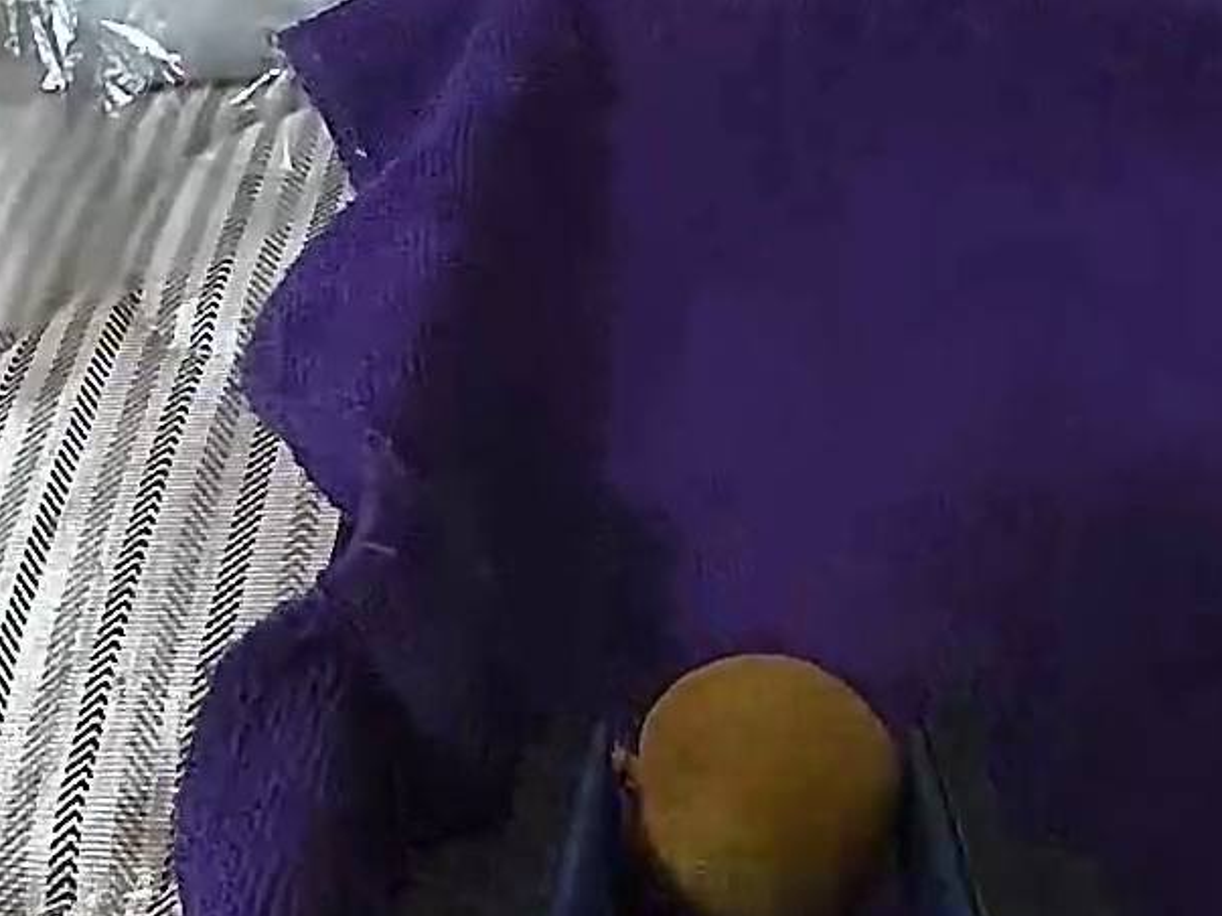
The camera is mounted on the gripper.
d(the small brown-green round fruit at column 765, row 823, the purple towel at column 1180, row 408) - 100 millimetres
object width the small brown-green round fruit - 24 millimetres
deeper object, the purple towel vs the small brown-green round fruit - the purple towel
